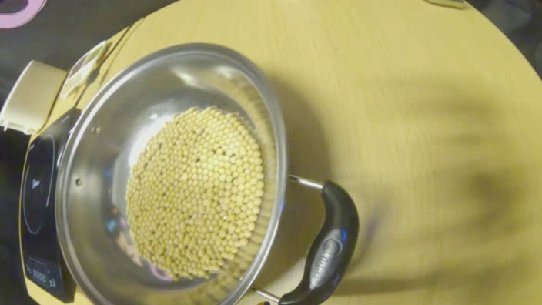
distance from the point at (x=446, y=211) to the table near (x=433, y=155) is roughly 5.3 cm
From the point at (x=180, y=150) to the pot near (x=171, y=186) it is 4.4 cm.
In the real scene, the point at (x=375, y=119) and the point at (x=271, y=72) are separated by 12.4 cm, point to point.
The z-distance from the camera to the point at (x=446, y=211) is 15.8 cm.
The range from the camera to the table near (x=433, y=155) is 17.7 cm.
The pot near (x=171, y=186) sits 24.2 cm from the camera.
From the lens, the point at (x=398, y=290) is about 14.6 cm away.
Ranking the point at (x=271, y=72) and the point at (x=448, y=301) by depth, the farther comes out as the point at (x=271, y=72).
